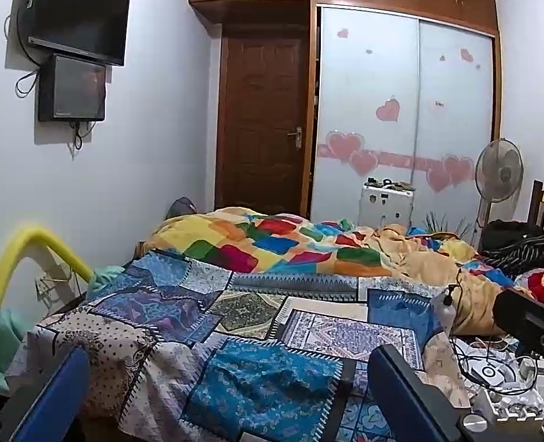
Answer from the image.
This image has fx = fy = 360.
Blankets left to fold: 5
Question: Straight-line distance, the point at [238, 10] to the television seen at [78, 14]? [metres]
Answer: 1.83

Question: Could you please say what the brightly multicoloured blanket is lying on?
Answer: It is lying on the bed, towards the far side.

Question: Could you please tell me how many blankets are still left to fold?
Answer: There are 5 blankets left to fold.

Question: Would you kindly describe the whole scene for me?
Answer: A large patchwork cover in blues and pale tones fills the middle of the view, with a colourful blanket behind it. At the back are a brown door and white sliding panels decorated with pink hearts, while dark screen-like units hang on the left wall. A fan stands on the right, above a clutter of cables and other items.

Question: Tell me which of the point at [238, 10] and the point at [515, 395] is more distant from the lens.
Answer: point at [238, 10]

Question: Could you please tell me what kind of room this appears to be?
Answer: It appears to be a bedroom.

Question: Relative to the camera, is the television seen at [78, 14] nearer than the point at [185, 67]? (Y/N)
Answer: Y

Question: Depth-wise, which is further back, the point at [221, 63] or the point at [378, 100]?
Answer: point at [221, 63]

